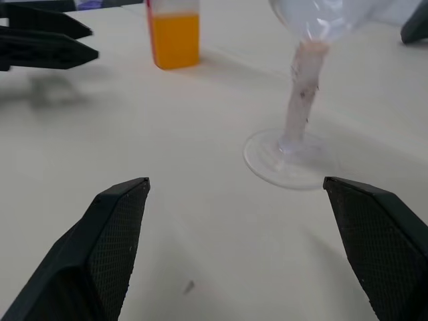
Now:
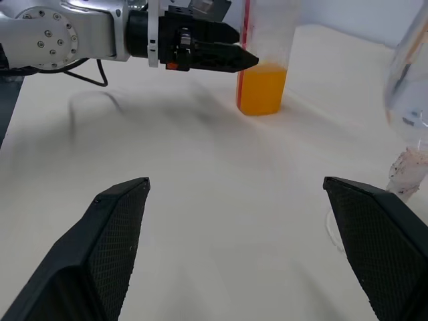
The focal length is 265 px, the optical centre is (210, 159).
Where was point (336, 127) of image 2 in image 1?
[258, 72]
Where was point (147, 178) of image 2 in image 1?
on the gripper
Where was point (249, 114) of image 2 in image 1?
[168, 67]
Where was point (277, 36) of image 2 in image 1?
out of view
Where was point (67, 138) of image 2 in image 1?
out of view
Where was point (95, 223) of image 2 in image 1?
on the gripper
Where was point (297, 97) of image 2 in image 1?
[219, 51]
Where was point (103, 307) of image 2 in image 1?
on the gripper
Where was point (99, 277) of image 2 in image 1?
on the gripper
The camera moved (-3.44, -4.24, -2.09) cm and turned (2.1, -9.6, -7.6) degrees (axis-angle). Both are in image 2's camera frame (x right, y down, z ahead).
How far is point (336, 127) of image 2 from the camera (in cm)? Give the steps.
Match in image 1: (258, 72)
Lens distortion: small
With the camera's turn undone = (258, 72) rotated by (-2.1, 9.6, 7.6) degrees = (316, 89)
Disparity in y = 89 - 127 = -38 px
Pixels from centre = 89 - 159 = -70 px
Depth = (focal length × move down - pixels from centre × move ahead) / disparity = (265 × (-4.24) - (-70) × (-2.09)) / (-38) = (-1123.6 - 146.3) / (-38) = -1269.9 / (-38) = 33.4 cm
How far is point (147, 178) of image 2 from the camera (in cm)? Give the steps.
Match in image 1: it moves with the camera, so can't triangulate
Depth ≈ 10.1 cm
